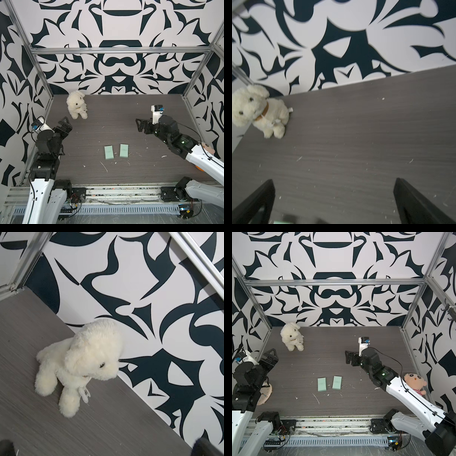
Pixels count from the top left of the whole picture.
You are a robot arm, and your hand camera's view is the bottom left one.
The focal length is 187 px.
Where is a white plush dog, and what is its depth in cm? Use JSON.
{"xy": [82, 362], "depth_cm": 32.4}
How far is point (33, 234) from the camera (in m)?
0.53
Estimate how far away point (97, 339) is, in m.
0.32
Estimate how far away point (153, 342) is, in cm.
62.7
